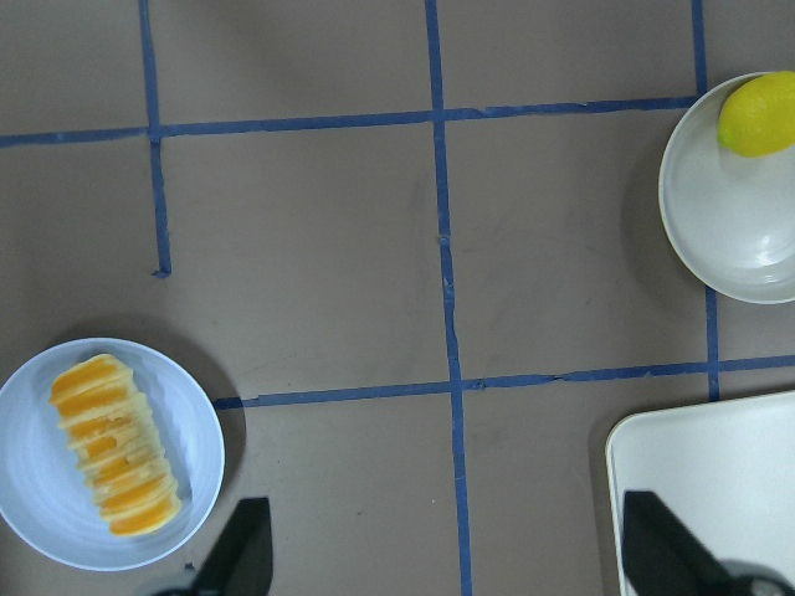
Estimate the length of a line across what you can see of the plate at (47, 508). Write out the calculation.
True span ~ 19.9 cm
Edge pixels: (112, 339), (112, 570)
Span in pixels = 570 - 339 = 231 px
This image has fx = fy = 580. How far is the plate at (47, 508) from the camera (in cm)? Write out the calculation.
Depth = focal length * true span / span in pixels = 580 * 19.9 / 231 = 50.0 cm
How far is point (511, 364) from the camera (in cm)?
51.9
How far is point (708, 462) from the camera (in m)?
0.530
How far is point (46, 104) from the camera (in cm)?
48.5
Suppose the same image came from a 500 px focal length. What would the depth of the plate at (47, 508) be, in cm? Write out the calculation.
Depth = focal length * true span / span in pixels = 500 * 19.9 / 231 = 43.1 cm
